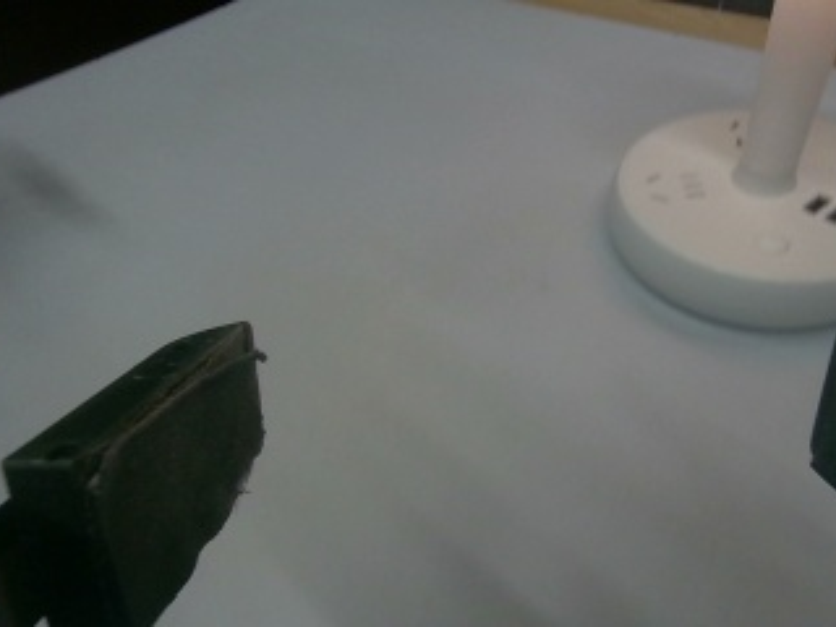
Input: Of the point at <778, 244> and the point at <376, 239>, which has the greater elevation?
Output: The point at <778, 244>.
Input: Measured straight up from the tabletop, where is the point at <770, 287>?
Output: 2.6 cm.
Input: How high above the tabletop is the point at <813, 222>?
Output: 3.0 cm.
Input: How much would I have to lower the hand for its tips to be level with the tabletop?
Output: 8.5 cm.
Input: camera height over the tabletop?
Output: 17.3 cm.
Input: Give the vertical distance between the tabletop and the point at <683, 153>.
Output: 3.0 cm.
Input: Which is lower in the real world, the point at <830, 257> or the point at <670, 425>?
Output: The point at <670, 425>.
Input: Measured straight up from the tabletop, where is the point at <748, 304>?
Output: 1.8 cm.
